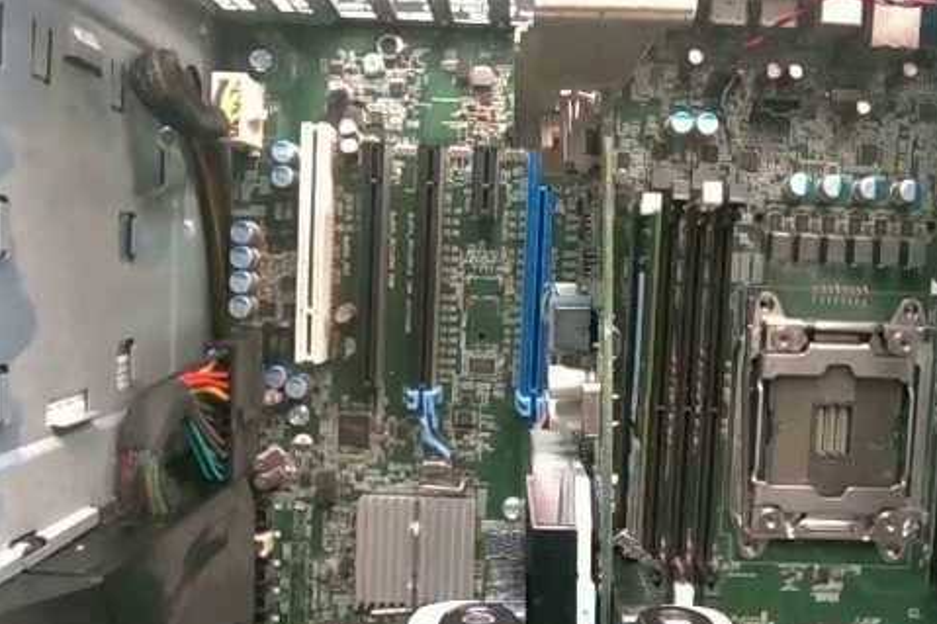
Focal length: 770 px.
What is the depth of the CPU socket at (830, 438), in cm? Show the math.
True size ~ 8.3 cm
Opposite edges: (828, 539), (834, 322)
Apparent size = sqrt((834 - 828)**2 + (539 - 322)**2) = 217 px
Distance from the camera = focal length * true size / apparent size = 770 * 8.3 / 217 = 29.5 cm
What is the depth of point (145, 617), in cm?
19.5
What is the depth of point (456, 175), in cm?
28.7
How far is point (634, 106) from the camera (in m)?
0.288
